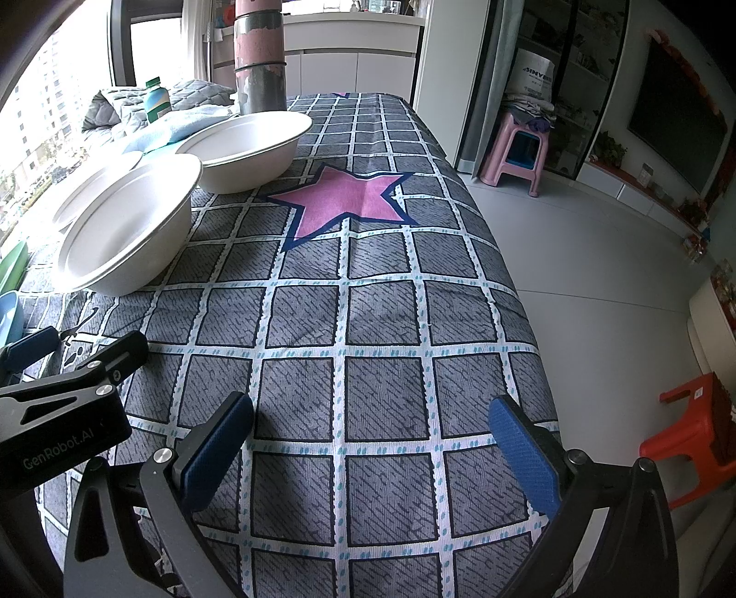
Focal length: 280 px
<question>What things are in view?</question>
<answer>White bowls, a checked cloth with a pink star, a green-capped bottle, a pink and a red stool, a wall-mounted screen and black gripper parts with blue pads are in view.</answer>
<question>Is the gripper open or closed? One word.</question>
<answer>Open</answer>
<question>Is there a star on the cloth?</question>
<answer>Yes, there is a star on the cloth.</answer>
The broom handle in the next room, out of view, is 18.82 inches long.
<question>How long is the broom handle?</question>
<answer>18.82 inches</answer>
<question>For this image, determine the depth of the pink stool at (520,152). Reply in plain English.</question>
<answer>Depth: 1340 mm.</answer>
